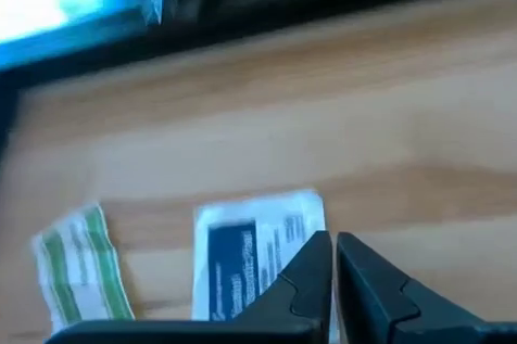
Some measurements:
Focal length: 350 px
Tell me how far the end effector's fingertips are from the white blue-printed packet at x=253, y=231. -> 3.1 cm
